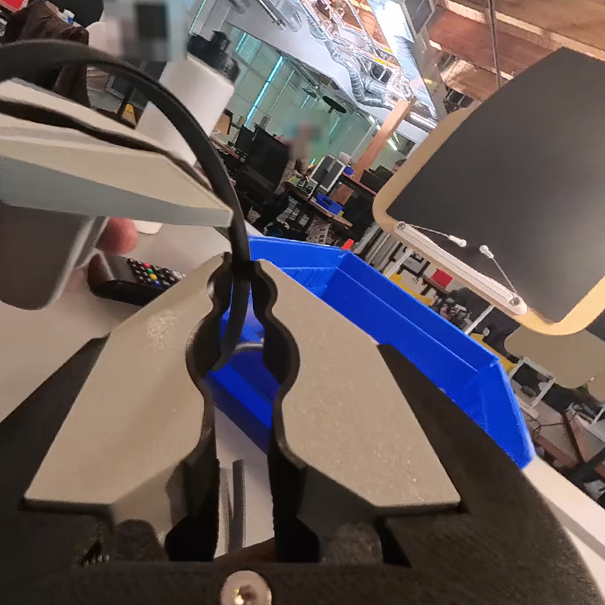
From the viewpoint, pixel (523,332) is farther than pixel (212,98) by approximately 141.7 cm.
From where the picture was taken, pixel (242,233) is about 13.6 cm away.
The camera sees pixel (230,277) at a depth of 13.0 cm.
From the lens, pixel (295,354) is about 9.4 cm away.
Pixel (230,277) lies at a distance from pixel (295,354) of about 4.5 cm.
Out of pixel (202,303) and pixel (580,352), closest to the camera is pixel (202,303).
The direct distance between pixel (580,352) and pixel (202,303) works out to 204.0 cm.
